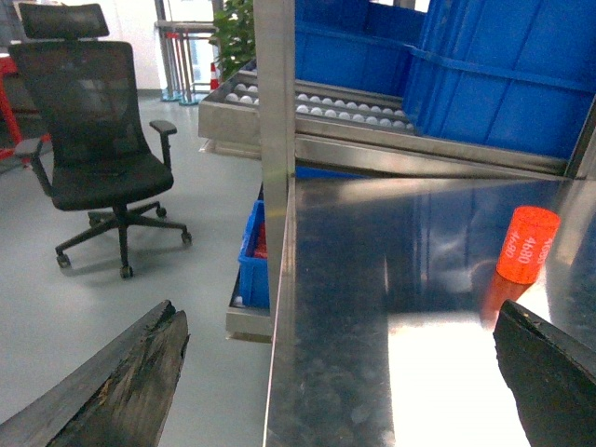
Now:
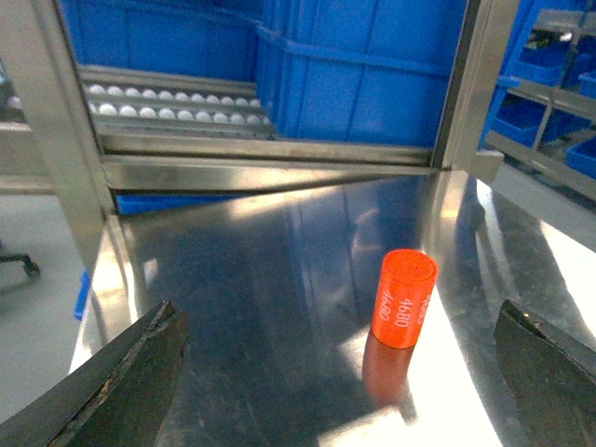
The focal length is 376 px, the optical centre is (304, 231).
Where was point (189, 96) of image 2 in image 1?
[345, 103]
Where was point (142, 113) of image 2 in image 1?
[312, 110]
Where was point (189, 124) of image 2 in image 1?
[348, 122]
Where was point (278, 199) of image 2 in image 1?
[418, 182]
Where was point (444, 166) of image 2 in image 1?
[579, 176]
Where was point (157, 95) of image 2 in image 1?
[321, 100]
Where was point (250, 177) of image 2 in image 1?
[398, 163]
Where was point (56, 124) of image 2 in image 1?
[274, 106]
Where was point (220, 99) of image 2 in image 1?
[370, 107]
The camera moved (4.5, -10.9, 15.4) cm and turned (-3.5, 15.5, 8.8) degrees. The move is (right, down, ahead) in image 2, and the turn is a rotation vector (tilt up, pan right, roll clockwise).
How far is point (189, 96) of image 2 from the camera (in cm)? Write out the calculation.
Match in image 1: (345, 103)
Lens distortion: small
Corrected for the turn = (345, 103) rotated by (3.5, -15.5, -8.8) degrees = (220, 78)
Shift in x = 220 - 189 = 31 px
Pixels from centre = 220 - 304 = -84 px
Depth = (focal length · move right - pixels from centre · move ahead) / shift = (376 · 4.5 - (-84) · 15.4) / 31 = (1692 - (-1293.6)) / 31 = 2985.6 / 31 = 96.3 cm
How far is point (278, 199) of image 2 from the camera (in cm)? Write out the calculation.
Match in image 1: (418, 182)
Lens distortion: small
Corrected for the turn = (418, 182) rotated by (3.5, -15.5, -8.8) degrees = (304, 152)
Shift in y = 152 - 199 = -47 px
Pixels from centre = 152 - 231 = -79 px
Depth = (focal length · move down - pixels from centre · move ahead) / shift = (376 · (-10.9) - (-79) · 15.4) / (-47) = (-4098.4 - (-1216.6)) / (-47) = -2881.8 / (-47) = 61.3 cm
